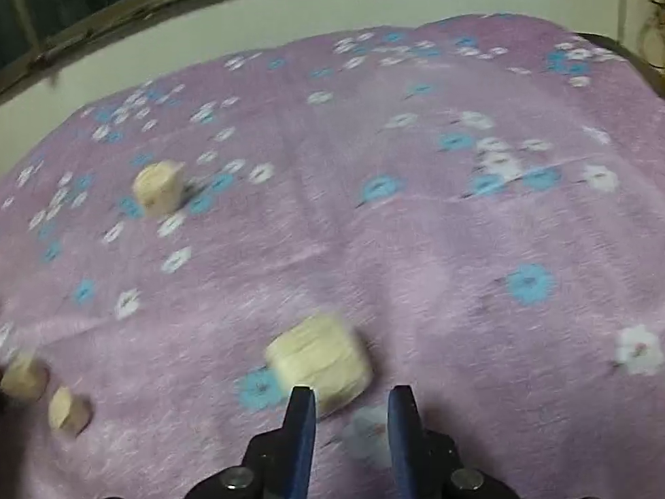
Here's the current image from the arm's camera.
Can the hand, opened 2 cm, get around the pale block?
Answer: No.
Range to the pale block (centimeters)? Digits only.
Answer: 14.2
